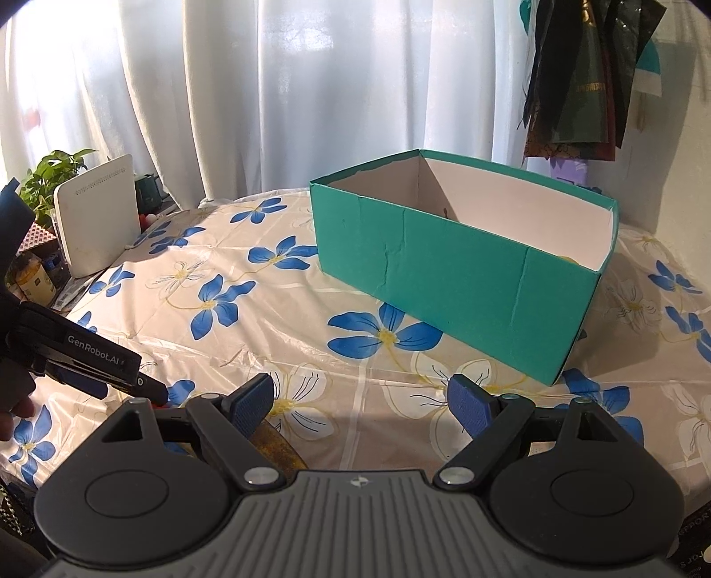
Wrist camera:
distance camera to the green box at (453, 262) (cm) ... 24.7
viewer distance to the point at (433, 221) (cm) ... 24.1
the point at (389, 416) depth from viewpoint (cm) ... 22.9
